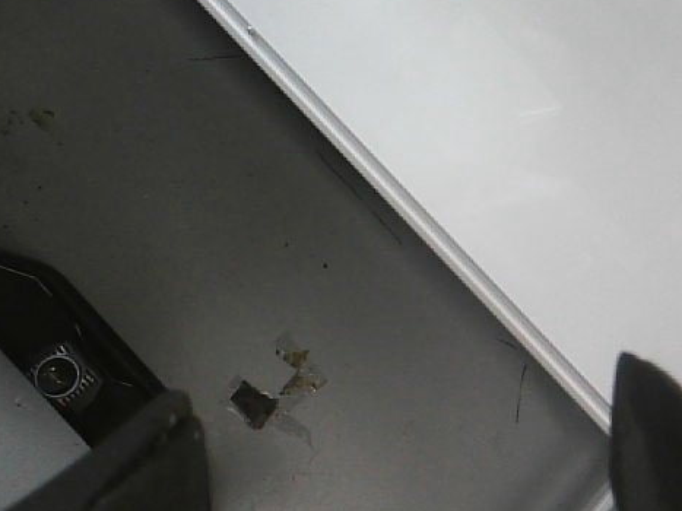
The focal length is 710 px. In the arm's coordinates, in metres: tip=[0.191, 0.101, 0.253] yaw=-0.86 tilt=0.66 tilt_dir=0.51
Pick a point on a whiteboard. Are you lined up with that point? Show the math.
Whiteboard: at (609, 105)
Spot straight below the gripper: (306, 456)
Gap right in the image ≈ 0.129 m
Gap up in the image ≈ 0.156 m
Image right, in the arm's axes = (cos(yaw), sin(yaw)) = (cos(-0.86), sin(-0.86)) = (0.652, -0.758)
Image up, in the arm's axes = (-sin(yaw), cos(yaw)) = (0.758, 0.652)
Move = gap right · image right + gap up · image up = 0.129 · (0.652, -0.758) + 0.156 · (0.758, 0.652) = (0.202, 0.004) m
Target = tip + move = (0.191, 0.101) + (0.202, 0.004) = (0.393, 0.105) m
Distance to move = √(0.202² + 0.004²) = 0.202 m
Lined up (within 0.02 m)? 0.202 ≥ 0.02, so no
